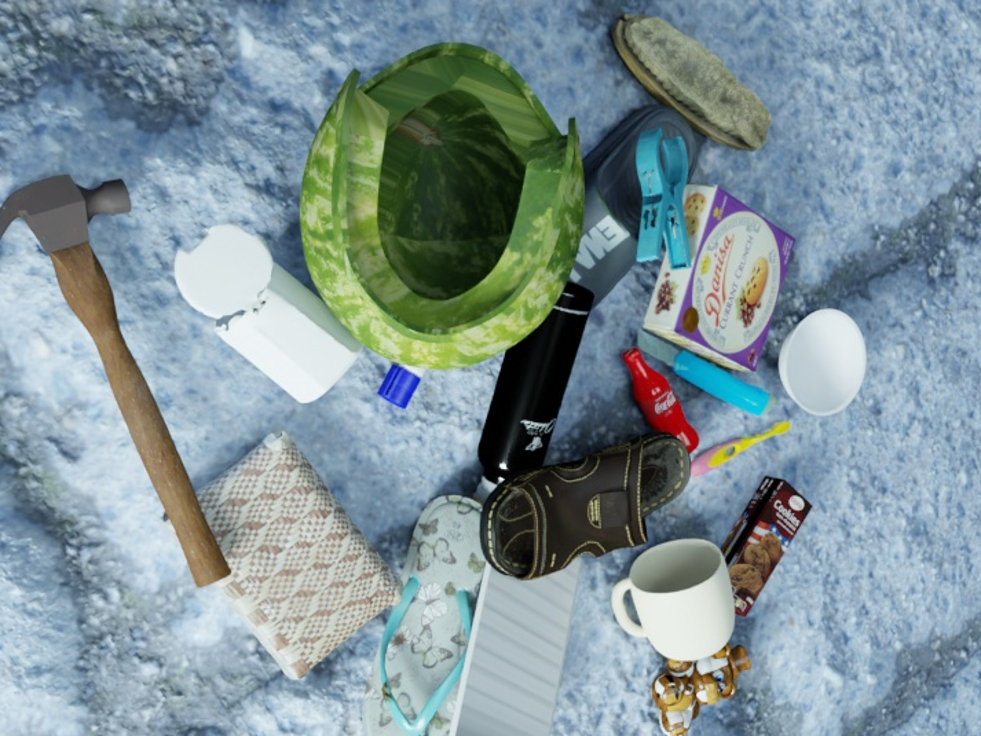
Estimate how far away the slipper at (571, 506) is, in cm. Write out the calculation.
Edge pixels: (481, 542), (690, 474)
Physical size parallel to the image plane ≈ 19.9 cm
Size in the image = √((690 - 481)² + (542 - 474)²) = 220 px
Focal length ≈ 1260 px
Distance = focal length × physical size / size in the image = 1260 × 19.9 / 220 = 114.0 cm
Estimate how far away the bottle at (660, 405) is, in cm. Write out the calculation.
Edge pixels: (631, 347), (687, 451)
Physical size parallel to the image plane ≈ 11.5 cm
Size in the image = √((687 - 631)² + (451 - 347)²) = 118 px
Distance = focal length × physical size / size in the image = 1260 × 11.5 / 118 = 122.8 cm
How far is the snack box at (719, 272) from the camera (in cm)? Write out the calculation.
Edge pixels: (746, 205), (697, 354)
Physical size parallel to the image plane ≈ 15.3 cm
Size in the image = √((746 - 697)² + (354 - 205)²) = 157 px
Distance = focal length × physical size / size in the image = 1260 × 15.3 / 157 = 122.8 cm
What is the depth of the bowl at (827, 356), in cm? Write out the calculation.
Edge pixels: (824, 308), (824, 416)
Physical size parallel to the image plane ≈ 11.4 cm
Size in the image = 416 - 308 = 108 px
Distance = focal length × physical size / size in the image = 1260 × 11.4 / 108 = 133.0 cm
